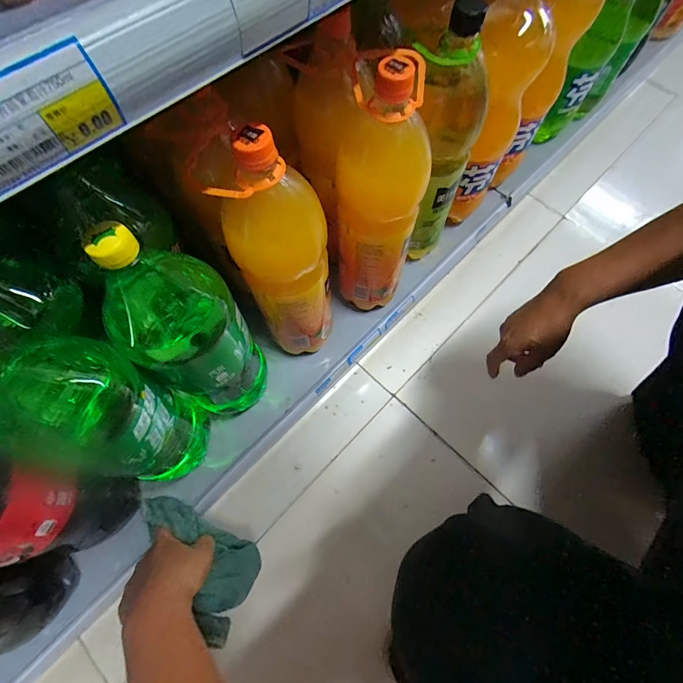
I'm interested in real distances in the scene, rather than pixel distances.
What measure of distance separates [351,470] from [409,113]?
0.523 m

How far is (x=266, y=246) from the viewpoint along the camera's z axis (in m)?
0.316

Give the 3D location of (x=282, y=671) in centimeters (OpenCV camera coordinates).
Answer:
(-8.2, 46.0, 50.5)

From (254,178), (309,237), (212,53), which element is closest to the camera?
(212,53)

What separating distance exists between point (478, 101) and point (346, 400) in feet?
1.577

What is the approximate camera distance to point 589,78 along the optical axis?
570mm

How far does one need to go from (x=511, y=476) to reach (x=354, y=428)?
273 millimetres

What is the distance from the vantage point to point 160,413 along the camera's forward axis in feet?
1.095

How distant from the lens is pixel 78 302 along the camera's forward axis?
334mm

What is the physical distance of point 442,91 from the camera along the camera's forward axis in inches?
14.70

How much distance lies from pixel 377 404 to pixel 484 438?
196 mm

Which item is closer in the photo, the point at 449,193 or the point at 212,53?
the point at 212,53

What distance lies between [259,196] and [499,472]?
1.884ft

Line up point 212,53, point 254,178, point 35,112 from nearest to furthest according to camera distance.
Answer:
point 35,112 < point 212,53 < point 254,178

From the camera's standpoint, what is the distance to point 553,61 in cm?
44.3

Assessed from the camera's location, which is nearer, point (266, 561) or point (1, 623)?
point (1, 623)

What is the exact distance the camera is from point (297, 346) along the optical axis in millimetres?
507

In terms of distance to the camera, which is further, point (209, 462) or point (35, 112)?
point (209, 462)

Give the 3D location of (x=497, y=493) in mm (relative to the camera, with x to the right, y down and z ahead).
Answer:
(255, 249, 594)

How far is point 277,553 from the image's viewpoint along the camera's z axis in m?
0.582

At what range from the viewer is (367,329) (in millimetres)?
569

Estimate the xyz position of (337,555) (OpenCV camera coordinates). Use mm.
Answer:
(-6, 347, 586)

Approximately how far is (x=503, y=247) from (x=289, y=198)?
0.627 meters
